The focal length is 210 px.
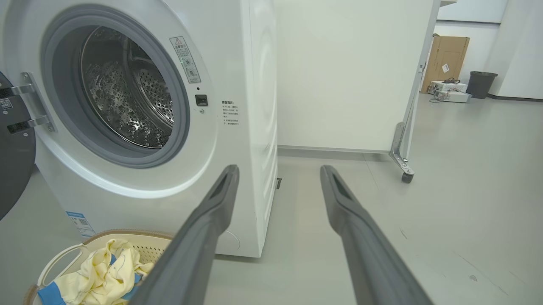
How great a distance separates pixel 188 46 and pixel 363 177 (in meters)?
0.887

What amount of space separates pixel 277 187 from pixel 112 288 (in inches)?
25.09

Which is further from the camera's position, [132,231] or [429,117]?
[429,117]

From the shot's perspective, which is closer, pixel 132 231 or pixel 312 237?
pixel 132 231

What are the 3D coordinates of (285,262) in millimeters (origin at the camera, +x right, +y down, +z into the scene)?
(47, 276, 601)

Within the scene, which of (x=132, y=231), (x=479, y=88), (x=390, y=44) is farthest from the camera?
(x=479, y=88)

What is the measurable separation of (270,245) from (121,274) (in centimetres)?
38.8

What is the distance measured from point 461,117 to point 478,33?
139.6 centimetres

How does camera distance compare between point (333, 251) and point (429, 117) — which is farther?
point (429, 117)

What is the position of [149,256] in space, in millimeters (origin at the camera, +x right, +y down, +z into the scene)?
(-315, 235, 539)

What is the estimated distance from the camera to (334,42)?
0.815 m

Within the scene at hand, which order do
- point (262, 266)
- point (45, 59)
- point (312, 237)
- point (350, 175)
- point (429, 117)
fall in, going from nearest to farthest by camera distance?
point (45, 59), point (262, 266), point (312, 237), point (350, 175), point (429, 117)

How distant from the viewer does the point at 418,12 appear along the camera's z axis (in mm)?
720

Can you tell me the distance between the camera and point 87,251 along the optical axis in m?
0.495

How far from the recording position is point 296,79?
909mm

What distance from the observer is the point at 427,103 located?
2132mm

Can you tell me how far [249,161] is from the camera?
422 mm

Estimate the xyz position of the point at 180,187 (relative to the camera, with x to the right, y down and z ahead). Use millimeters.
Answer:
(-213, 48, 493)

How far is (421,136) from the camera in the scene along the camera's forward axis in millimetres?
1381

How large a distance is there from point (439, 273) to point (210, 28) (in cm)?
78.9

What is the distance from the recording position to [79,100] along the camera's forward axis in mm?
488

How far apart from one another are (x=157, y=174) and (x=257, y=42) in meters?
0.370

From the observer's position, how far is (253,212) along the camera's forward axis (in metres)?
0.491
